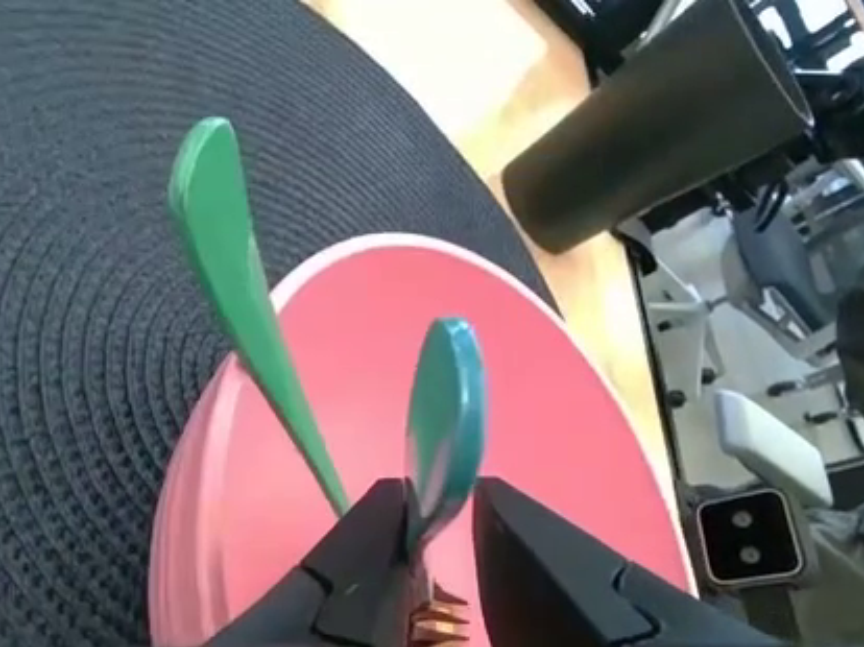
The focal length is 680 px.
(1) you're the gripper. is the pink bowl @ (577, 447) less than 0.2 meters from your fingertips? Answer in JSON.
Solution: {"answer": true}
